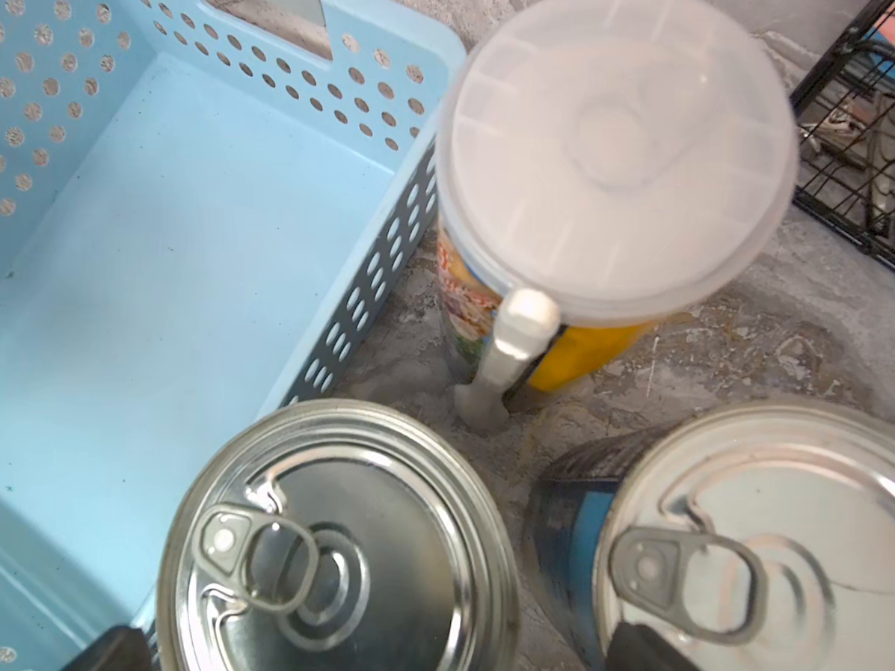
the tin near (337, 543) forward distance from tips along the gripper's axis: 2.1 cm
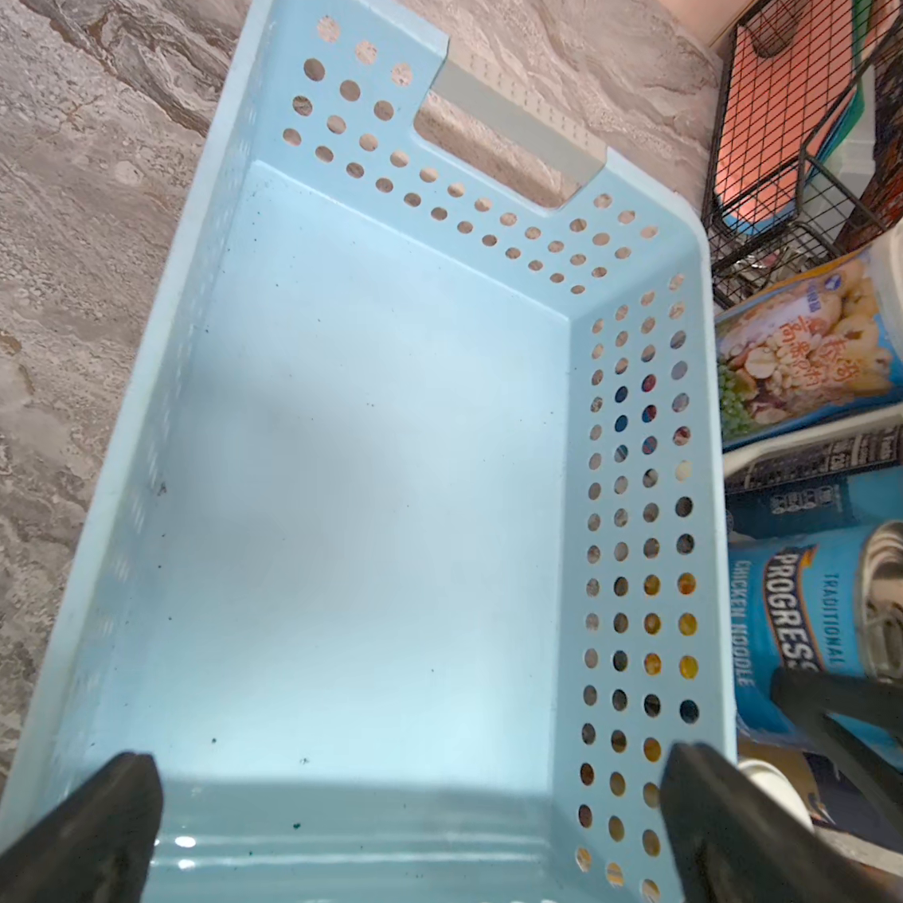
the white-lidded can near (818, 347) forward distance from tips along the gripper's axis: 15.1 cm
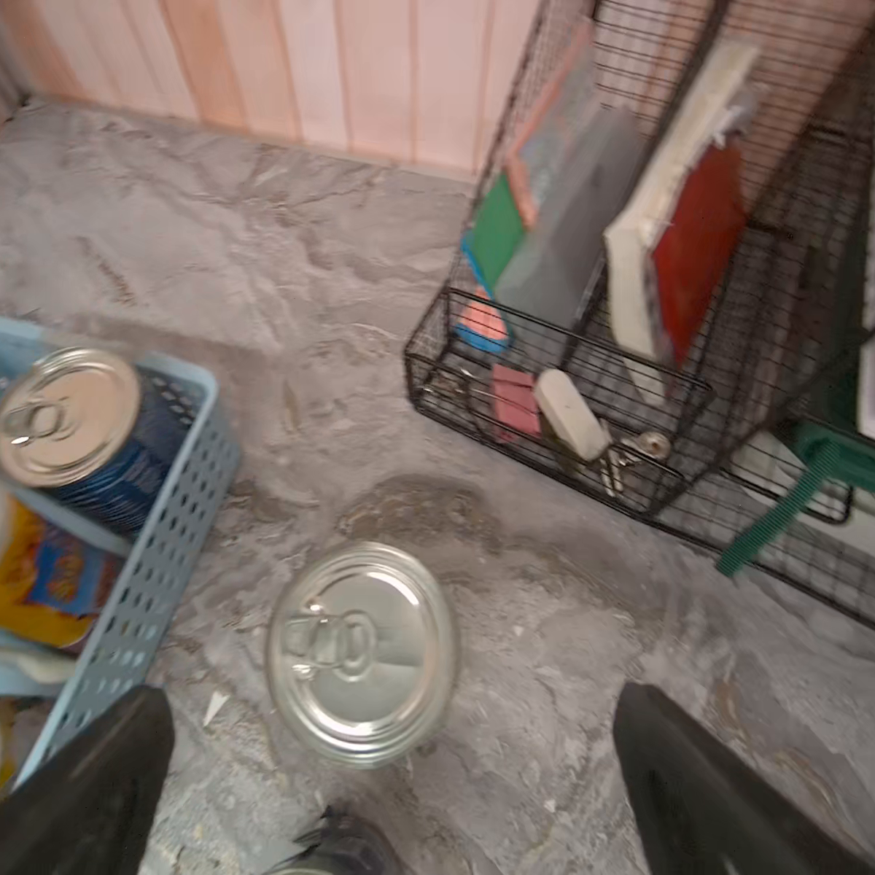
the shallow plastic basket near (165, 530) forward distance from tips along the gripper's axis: 17.6 cm
